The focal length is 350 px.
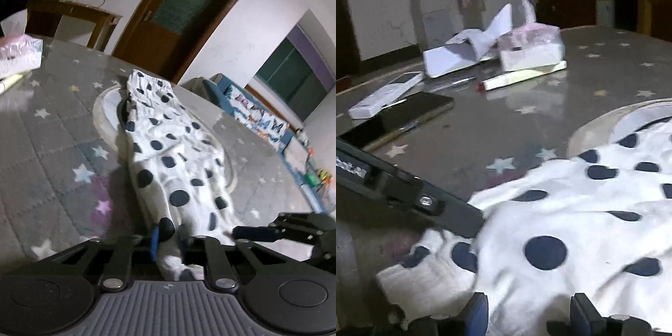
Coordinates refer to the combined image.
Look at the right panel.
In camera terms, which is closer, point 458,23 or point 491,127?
point 491,127

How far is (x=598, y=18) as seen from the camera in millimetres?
3536

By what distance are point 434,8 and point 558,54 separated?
10.768 ft

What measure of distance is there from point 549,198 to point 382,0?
12.055 feet

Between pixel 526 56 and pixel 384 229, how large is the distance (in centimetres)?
33.1

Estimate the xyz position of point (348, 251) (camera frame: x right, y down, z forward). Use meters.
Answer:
(-0.127, 0.063, 0.258)

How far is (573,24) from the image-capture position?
11.390 ft

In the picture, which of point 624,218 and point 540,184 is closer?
point 624,218

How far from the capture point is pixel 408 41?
11.413 ft

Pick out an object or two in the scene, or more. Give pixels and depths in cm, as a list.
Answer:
- remote (387, 92): 51.2 cm
- phone (397, 120): 42.9 cm
- garment (669, 198): 23.5 cm

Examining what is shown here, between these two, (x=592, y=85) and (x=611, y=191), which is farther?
(x=592, y=85)

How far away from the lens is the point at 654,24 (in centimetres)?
250.7

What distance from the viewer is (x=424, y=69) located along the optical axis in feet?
2.035

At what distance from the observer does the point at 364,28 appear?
3244 millimetres

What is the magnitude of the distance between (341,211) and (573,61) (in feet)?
1.455

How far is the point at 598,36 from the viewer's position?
73.7 centimetres

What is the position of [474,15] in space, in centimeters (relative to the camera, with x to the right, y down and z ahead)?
(-32.0, -156.5, 332.3)

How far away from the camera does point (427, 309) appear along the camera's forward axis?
16.8cm
